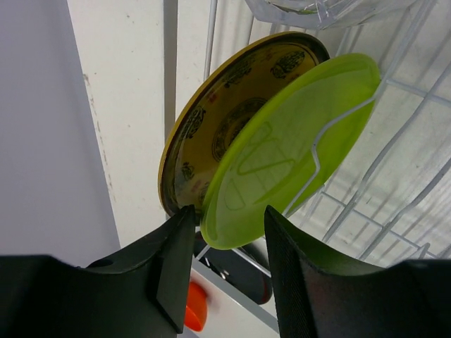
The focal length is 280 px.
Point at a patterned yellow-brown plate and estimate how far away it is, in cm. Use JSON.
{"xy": [262, 70], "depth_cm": 16.5}
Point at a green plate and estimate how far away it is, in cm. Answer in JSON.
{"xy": [266, 165], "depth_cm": 16.7}
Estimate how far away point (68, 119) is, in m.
0.468
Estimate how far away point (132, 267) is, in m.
0.067
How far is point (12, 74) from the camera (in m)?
0.368
